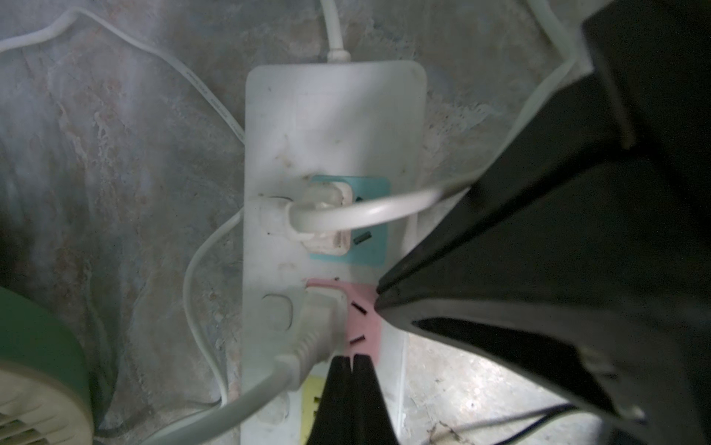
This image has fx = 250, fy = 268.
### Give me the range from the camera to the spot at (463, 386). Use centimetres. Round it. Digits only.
13

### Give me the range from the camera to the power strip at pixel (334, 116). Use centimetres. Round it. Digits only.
11

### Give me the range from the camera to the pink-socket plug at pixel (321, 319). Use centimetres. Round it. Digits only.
10

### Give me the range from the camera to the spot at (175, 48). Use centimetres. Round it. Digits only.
14

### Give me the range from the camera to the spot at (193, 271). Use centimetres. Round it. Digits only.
15

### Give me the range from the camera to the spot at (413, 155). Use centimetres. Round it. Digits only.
10

